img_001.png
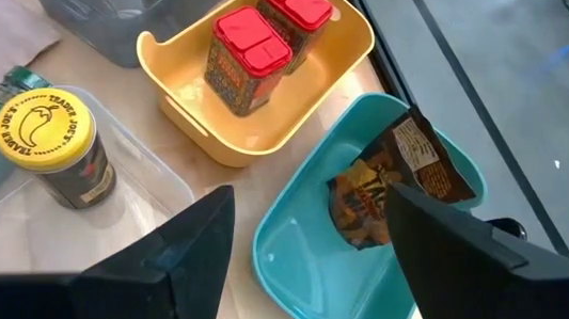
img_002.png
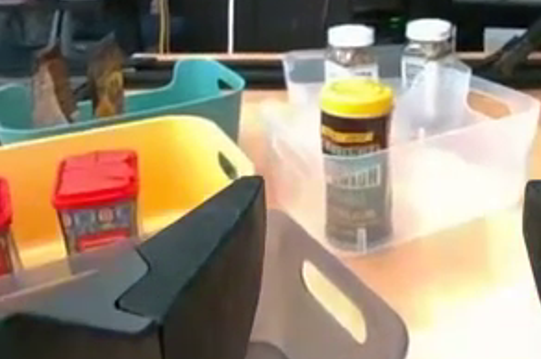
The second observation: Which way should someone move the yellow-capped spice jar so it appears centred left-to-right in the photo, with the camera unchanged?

Left

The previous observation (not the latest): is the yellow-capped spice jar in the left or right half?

Left

